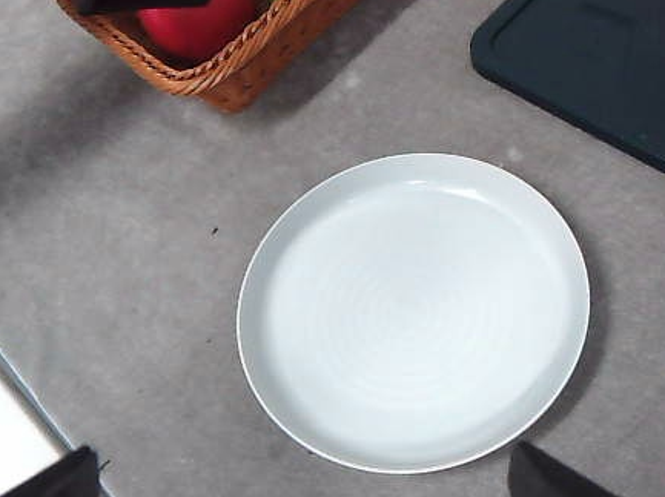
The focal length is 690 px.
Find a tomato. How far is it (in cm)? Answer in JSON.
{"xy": [201, 13], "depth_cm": 45.0}
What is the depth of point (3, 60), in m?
0.59
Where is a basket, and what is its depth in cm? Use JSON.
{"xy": [260, 49], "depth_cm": 42.5}
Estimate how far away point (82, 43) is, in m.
0.57
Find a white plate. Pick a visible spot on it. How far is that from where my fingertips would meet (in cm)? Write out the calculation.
Where the fingertips would meet: at (309, 466), depth: about 12.3 cm
White plate: at (415, 312), depth: about 37.7 cm
Forward = object depth - fingertip depth = 37.7 - 12.3 = 25.4 cm
Right of the fingertips: about 6.0 cm
Down from the fingertips: about -2.3 cm
Straight-line distance = sqrt(forward^2 + right^2 + down^2) = sqrt(25.4^2 + 6.0^2 + (-2.3)^2) = 26.2 cm
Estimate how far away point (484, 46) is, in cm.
43.6
